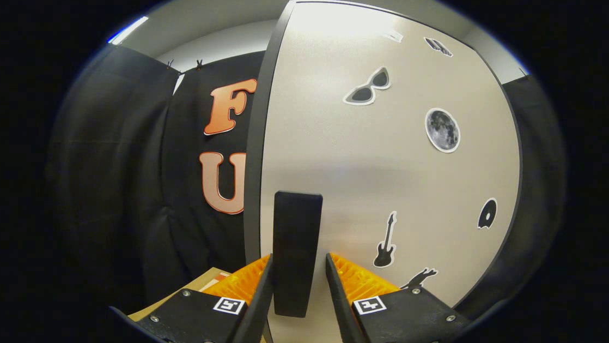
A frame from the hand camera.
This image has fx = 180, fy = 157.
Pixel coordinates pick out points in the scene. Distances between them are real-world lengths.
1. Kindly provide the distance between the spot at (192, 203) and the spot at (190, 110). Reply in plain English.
They're about 15.9 inches apart.
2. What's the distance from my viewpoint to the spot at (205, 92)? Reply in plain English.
The spot at (205, 92) sits about 21.4 inches away.
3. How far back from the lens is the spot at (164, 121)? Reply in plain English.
I'd estimate 21.6 inches.
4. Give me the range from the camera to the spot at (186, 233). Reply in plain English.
Somewhere near 21.5 inches.
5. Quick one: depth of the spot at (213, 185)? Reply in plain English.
Roughly 21.2 inches.
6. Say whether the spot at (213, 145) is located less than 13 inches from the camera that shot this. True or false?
false
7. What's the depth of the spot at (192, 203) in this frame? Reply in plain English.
Approximately 21.6 inches.
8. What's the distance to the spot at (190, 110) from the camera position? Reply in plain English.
Roughly 21.6 inches from the viewpoint.
